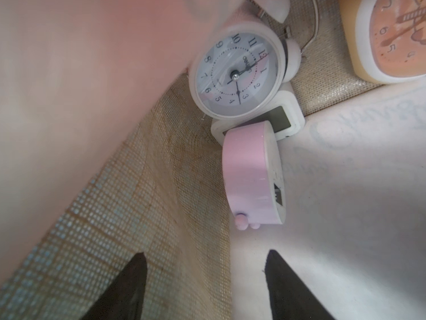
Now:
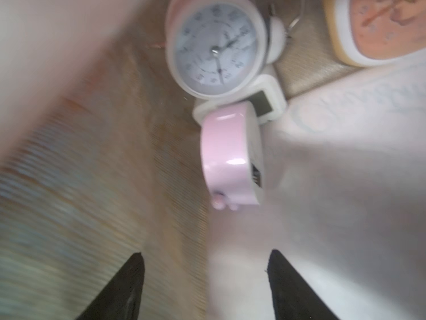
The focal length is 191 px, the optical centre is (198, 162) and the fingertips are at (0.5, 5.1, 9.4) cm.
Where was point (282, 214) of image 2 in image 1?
[305, 232]
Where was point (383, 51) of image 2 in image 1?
[404, 69]
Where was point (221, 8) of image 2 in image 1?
[241, 36]
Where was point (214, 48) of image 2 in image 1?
[234, 72]
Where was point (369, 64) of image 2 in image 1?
[391, 81]
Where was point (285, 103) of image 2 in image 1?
[303, 119]
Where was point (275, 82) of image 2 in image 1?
[293, 99]
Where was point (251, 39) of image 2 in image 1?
[269, 62]
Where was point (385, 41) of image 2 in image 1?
[406, 59]
